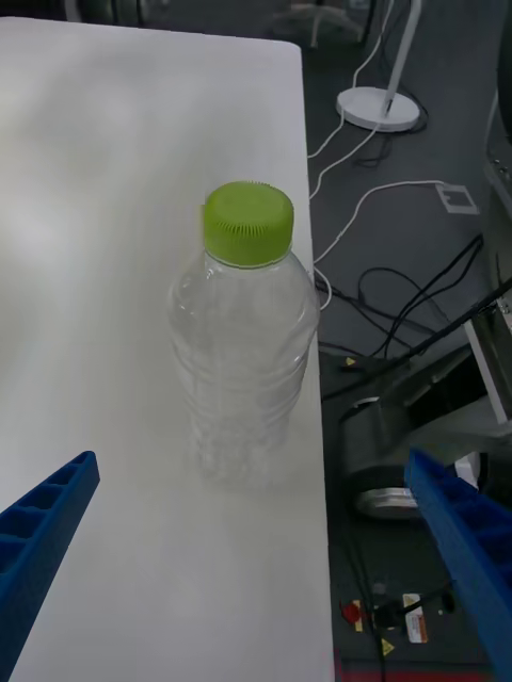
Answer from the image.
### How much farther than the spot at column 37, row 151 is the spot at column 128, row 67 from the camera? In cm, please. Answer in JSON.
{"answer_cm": 17.8}

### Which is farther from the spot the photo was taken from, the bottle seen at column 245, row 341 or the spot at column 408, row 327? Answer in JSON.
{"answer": "spot at column 408, row 327"}

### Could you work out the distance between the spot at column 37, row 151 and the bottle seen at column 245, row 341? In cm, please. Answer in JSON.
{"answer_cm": 52.2}

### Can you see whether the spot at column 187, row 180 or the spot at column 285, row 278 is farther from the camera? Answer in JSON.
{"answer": "spot at column 187, row 180"}

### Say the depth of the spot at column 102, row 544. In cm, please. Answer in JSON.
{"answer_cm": 26.2}

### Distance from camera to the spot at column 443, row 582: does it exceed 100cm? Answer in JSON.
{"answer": false}

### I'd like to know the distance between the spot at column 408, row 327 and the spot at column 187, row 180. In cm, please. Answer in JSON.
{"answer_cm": 105.3}

